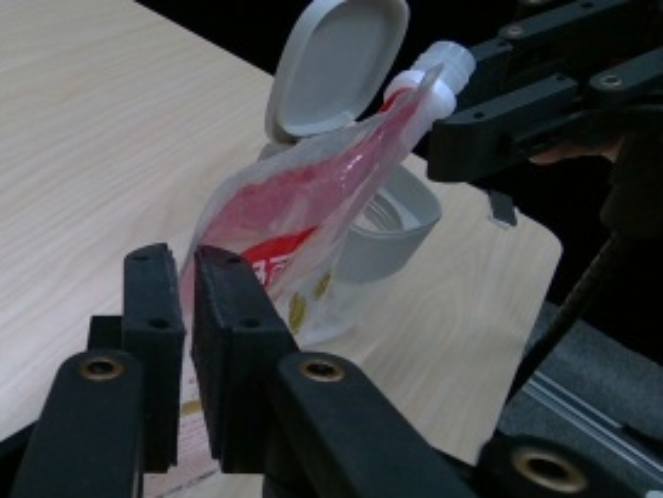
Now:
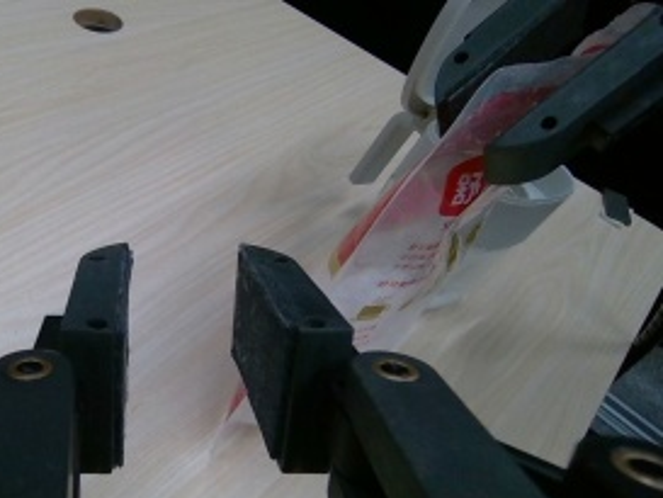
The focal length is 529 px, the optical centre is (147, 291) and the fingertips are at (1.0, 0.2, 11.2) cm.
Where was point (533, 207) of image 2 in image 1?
[406, 238]
